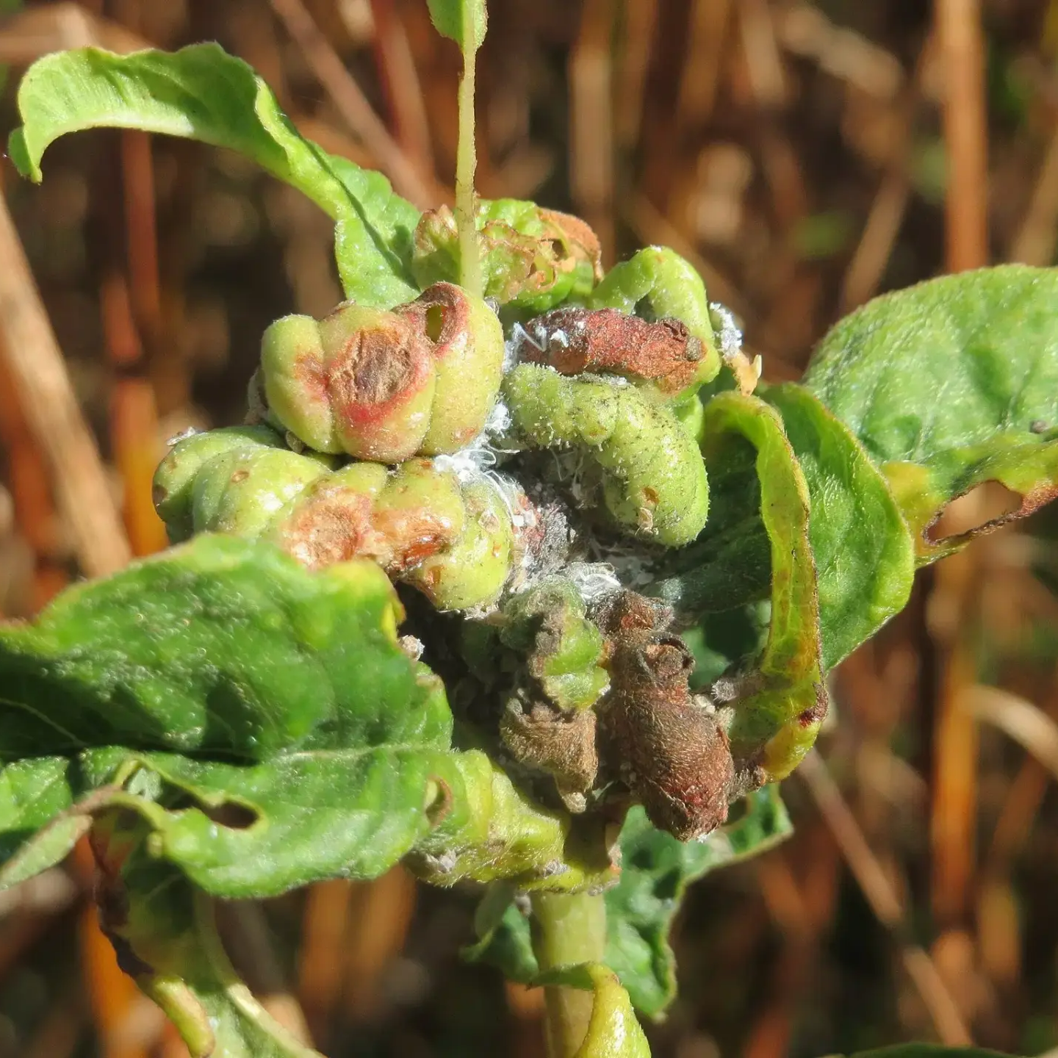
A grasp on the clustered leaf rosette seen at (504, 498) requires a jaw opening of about 1.8 inches.
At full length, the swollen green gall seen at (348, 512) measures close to 1.0 inches.
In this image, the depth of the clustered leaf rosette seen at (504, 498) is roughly 5.4 inches.
